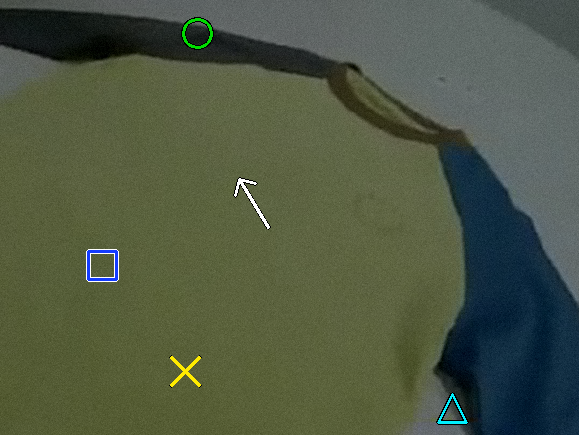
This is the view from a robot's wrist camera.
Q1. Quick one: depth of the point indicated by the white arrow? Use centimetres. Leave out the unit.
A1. 27.7

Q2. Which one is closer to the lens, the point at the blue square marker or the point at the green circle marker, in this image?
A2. point at the blue square marker

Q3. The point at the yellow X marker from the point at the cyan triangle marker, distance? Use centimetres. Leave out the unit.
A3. 12.8

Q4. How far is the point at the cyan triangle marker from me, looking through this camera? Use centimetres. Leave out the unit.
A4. 19.7

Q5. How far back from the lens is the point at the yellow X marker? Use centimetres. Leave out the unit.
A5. 18.2

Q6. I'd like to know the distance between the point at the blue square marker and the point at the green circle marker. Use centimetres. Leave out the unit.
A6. 30.9

